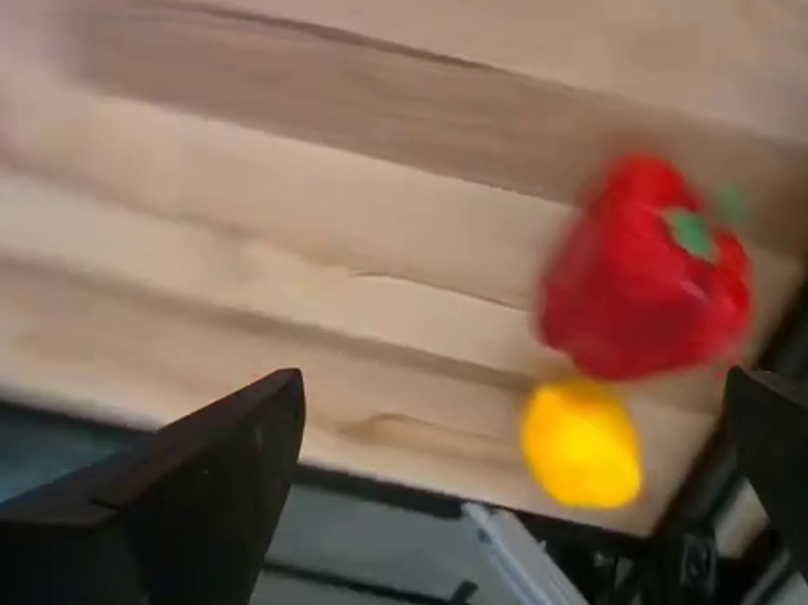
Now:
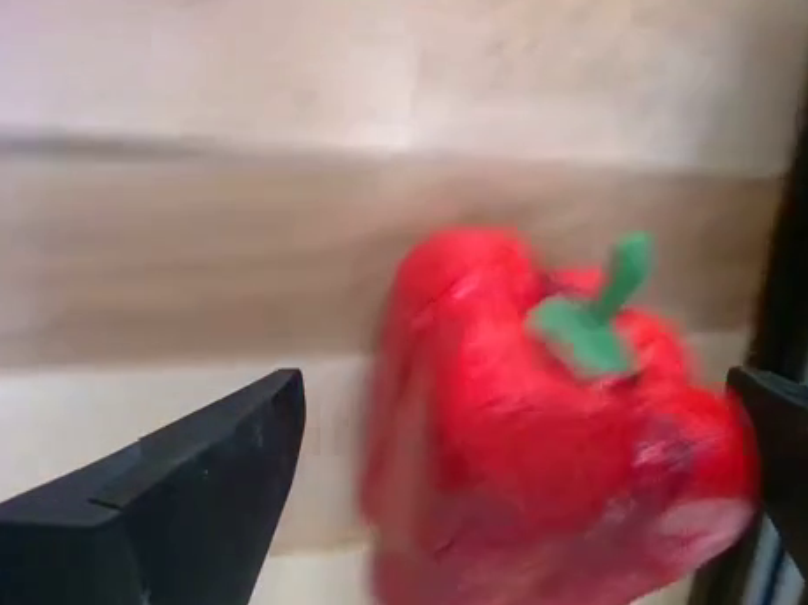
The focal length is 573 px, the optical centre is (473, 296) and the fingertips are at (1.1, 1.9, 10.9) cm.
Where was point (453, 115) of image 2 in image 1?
[633, 78]
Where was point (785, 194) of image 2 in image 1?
out of view
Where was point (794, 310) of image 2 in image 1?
out of view
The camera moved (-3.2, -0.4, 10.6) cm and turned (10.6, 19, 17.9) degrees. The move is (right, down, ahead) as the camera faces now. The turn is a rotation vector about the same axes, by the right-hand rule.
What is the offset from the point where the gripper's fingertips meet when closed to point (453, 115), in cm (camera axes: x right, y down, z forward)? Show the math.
Match in image 1: (633, 78)
Lens distortion: small
Without the rotation = (633, 78) rotated by (-10.6, -19, -17.9) degrees = (385, 188)
Disparity in y = 188 - 115 = 73 px
Pixels from centre = 188 - 296 = -108 px
Depth = (focal length * move down - pixels from centre * move ahead) / disparity = (573 * (-0.4) - (-108) * 10.6) / 73 = (-229.2 - (-1144.8)) / 73 = 915.6 / 73 = 12.5 cm
Right of the camera = (x - centre x) * depth / focal length = (453 - 473) * 12.5 / 573 = -0.4 cm
Down from the camera = (y - centre y) * depth / focal length = (115 - 296) * 12.5 / 573 = -3.9 cm
Offset = (right, down, depth) - fingertips = (-0.4, -3.9, 12.5) - (1.1, 1.9, 10.9) = (-1.5, -5.8, 1.6) cm
Would closing now pinch that exact spot? no
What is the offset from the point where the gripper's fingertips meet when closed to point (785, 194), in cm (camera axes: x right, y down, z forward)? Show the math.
Match in image 1: out of view, so can't triangulate
Depth ≈ 16.1 cm
Right of the camera = (x - centre x) * depth / focal length = (785 - 473) * 16.1 / 573 = 8.8 cm
Down from the camera = (y - centre y) * depth / focal length = (194 - 296) * 16.1 / 573 = -2.9 cm
Offset = (right, down, depth) - fingertips = (8.8, -2.9, 16.1) - (1.1, 1.9, 10.9) = (7.7, -4.8, 5.2) cm
Would closing now pinch that exact spot? no
